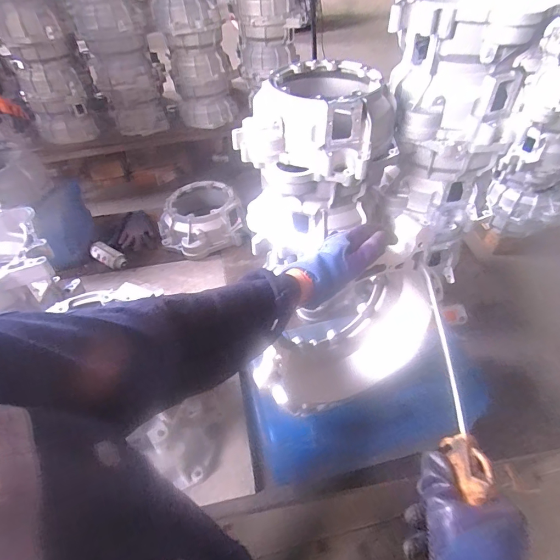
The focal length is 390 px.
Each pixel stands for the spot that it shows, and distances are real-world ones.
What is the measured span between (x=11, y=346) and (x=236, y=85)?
2.15 m

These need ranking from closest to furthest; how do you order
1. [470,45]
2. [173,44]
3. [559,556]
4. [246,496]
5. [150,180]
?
[470,45], [246,496], [559,556], [173,44], [150,180]

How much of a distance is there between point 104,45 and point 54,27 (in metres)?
0.24

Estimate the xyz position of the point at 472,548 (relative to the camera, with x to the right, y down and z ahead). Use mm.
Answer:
(131, 183, 266)

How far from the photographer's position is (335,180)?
0.81m

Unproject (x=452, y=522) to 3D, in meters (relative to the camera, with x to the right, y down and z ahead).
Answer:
(0.126, 0.178, 0.285)

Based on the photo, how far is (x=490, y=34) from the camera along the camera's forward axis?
71.8 cm

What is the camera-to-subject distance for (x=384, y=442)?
2.556ft

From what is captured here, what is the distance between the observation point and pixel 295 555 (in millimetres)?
1104

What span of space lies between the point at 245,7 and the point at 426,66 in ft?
4.37

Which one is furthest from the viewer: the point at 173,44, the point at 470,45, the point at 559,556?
the point at 173,44

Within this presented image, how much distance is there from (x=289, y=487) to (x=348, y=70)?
0.93 m

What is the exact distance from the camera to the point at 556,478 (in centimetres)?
125.8

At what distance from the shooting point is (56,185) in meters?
1.30

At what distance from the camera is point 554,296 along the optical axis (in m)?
1.78

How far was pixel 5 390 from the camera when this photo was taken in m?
0.19

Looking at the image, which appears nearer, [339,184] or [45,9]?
[339,184]

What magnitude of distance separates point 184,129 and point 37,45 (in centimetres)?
76.1

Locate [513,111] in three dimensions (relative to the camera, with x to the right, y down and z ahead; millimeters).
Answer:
(509, -368, 851)

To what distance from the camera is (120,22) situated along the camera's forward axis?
71.33 inches

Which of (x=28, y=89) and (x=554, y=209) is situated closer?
(x=554, y=209)

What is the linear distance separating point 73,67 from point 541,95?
6.756 feet

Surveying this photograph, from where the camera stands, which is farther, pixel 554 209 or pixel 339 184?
pixel 554 209
